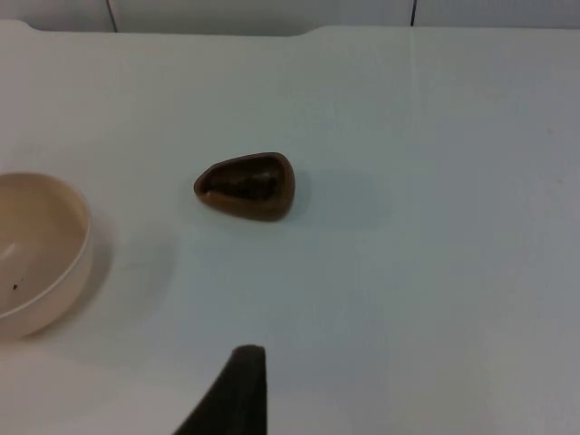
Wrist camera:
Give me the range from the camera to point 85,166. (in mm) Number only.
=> 562
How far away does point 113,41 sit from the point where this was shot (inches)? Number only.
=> 28.1
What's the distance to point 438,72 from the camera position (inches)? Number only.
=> 25.6
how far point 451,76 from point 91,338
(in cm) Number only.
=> 48.1
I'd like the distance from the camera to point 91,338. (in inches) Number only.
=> 17.1
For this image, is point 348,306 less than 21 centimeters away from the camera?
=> No
